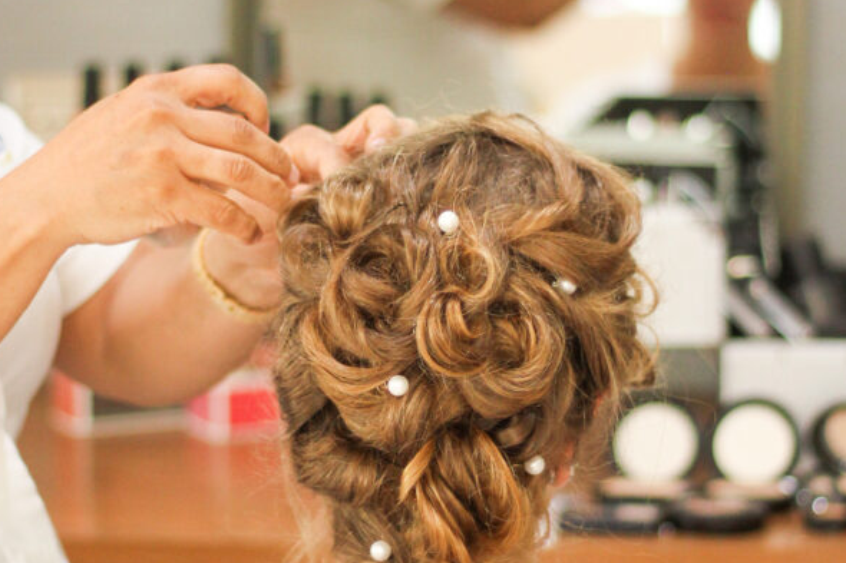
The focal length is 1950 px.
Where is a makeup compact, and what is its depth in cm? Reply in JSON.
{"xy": [754, 453], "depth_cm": 151.5}
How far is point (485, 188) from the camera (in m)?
0.932
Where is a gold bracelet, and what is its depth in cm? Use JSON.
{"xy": [221, 290], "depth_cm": 112.9}
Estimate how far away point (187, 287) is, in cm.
115.0
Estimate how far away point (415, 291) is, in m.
0.907
